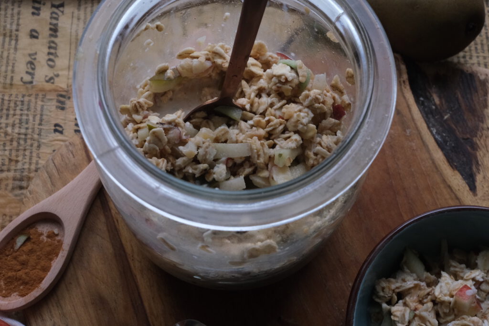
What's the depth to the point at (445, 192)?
0.349 m.

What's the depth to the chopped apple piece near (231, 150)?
0.303 m.

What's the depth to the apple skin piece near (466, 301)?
0.312 m.

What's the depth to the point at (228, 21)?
0.344 m.

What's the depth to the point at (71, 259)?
0.334 m.

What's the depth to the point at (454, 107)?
0.371 m.

